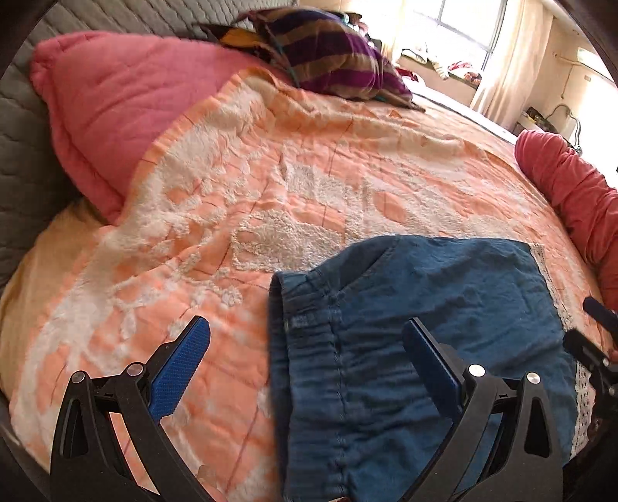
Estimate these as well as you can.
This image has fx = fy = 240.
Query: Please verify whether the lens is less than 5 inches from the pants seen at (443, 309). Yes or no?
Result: No
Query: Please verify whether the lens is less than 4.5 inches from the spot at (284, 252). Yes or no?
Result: No
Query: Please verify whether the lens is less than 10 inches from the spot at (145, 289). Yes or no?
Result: Yes
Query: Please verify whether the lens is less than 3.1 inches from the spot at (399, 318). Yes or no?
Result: No
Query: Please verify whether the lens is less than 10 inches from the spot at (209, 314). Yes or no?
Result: Yes
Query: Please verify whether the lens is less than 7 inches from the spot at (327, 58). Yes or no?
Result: No
